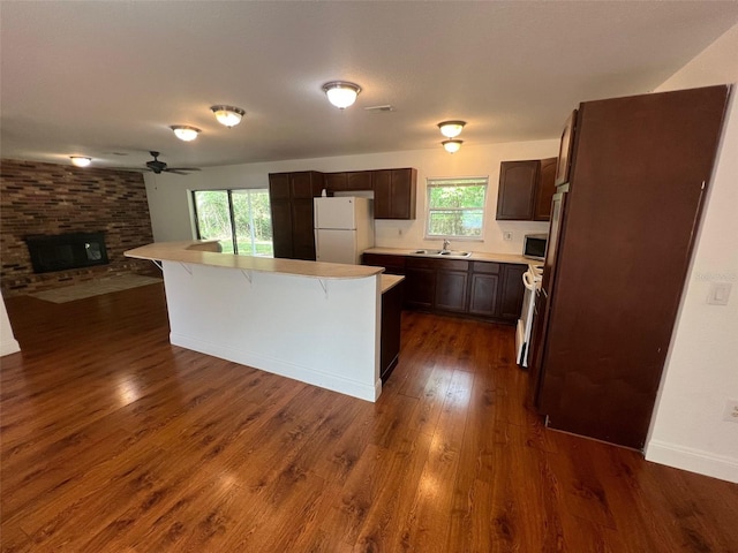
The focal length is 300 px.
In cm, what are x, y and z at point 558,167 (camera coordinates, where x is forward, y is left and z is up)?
(227, -143, 82)

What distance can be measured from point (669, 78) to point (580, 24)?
121 cm

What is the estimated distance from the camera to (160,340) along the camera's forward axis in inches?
140

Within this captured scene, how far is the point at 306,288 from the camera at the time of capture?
99.6 inches

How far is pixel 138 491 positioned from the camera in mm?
1651

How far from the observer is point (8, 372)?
281 centimetres

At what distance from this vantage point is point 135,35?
60.5 inches

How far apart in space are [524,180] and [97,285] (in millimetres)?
7930

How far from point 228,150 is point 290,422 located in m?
4.08

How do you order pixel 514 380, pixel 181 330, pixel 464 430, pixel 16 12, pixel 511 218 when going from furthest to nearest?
pixel 511 218, pixel 181 330, pixel 514 380, pixel 464 430, pixel 16 12

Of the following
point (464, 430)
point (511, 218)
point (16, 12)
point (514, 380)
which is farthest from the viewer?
point (511, 218)

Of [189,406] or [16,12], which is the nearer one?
[16,12]

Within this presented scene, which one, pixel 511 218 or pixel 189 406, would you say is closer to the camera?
pixel 189 406

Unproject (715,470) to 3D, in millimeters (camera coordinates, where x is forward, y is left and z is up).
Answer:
(1731, -1983, -1112)

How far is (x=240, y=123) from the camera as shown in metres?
3.13

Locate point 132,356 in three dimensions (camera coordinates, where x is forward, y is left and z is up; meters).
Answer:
(3.15, 2.47, -0.84)

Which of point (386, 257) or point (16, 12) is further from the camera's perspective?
point (386, 257)

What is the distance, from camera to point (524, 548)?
137cm

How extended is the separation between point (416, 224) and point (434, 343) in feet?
6.95

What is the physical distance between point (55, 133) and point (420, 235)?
15.5 ft

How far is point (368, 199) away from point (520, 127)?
90.8 inches

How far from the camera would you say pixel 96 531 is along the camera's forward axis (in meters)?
1.44

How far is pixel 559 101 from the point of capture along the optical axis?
2.51 metres
